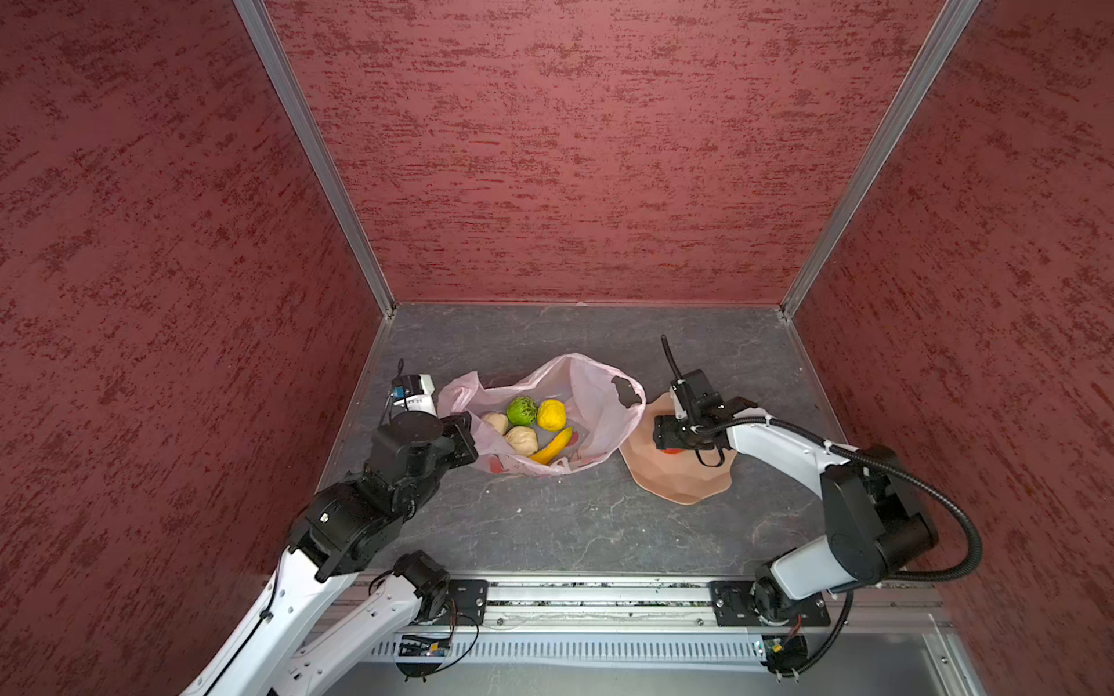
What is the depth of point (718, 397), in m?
0.738
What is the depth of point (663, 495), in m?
0.838
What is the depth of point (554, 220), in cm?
104.5
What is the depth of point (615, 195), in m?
0.992
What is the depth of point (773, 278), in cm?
120.2
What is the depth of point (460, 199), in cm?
100.4
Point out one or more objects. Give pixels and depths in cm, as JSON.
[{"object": "yellow fake lemon", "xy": [552, 413], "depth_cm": 94.5}]
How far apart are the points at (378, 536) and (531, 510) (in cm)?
46.5
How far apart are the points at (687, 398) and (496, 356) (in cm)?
56.9
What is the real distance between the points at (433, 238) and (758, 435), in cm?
89.8
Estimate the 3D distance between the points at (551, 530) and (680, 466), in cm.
30.6
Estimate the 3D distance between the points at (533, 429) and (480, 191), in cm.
56.4
